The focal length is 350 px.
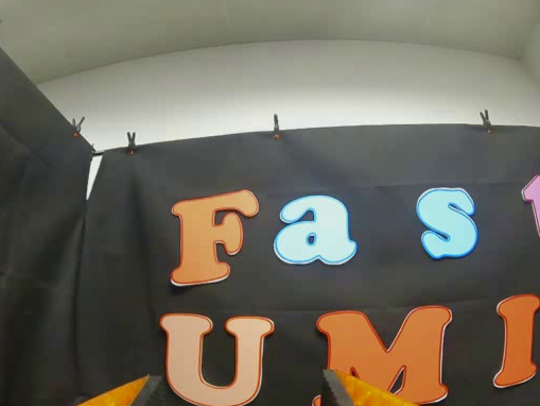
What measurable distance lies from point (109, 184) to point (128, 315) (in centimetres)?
48.1

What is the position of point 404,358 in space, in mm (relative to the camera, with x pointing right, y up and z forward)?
(315, -388, 649)

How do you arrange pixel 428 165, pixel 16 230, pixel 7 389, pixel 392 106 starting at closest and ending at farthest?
1. pixel 7 389
2. pixel 16 230
3. pixel 428 165
4. pixel 392 106

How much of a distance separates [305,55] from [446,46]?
1.127 meters

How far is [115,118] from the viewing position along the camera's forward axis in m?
1.905

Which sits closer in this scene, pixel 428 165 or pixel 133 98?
pixel 428 165

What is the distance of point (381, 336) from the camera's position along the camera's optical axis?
68.0 cm

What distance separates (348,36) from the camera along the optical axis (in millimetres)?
2080

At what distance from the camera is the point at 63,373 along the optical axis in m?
0.644

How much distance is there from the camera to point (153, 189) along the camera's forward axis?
97.4 cm

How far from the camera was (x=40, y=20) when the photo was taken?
1.618m

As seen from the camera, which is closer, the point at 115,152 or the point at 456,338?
the point at 456,338

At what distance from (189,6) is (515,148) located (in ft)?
6.560

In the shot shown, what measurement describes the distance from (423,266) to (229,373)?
544mm

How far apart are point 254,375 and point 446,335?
46.3cm

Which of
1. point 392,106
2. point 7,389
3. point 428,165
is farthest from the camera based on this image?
point 392,106

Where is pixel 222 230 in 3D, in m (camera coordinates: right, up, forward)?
(-0.124, -0.080, 0.874)

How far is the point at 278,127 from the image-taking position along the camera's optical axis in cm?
105.6

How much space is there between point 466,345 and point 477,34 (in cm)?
238.6

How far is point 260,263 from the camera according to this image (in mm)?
817

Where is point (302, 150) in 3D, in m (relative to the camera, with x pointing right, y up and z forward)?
(0.097, 0.172, 0.969)

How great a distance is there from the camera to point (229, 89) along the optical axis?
1.892m
